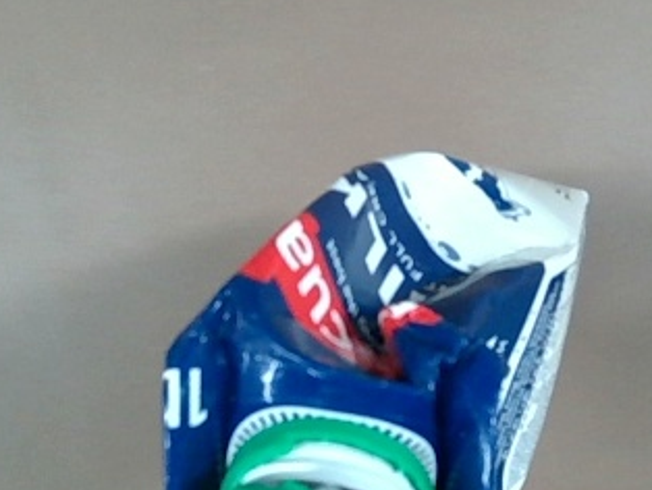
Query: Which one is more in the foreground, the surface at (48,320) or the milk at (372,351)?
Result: The milk at (372,351) is closer to the camera.
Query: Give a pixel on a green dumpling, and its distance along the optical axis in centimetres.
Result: The camera can't see the green dumpling from here.
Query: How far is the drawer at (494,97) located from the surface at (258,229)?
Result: The camera can't see the drawer from here.
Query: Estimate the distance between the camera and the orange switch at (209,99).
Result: This photo doesn't show any orange switch.
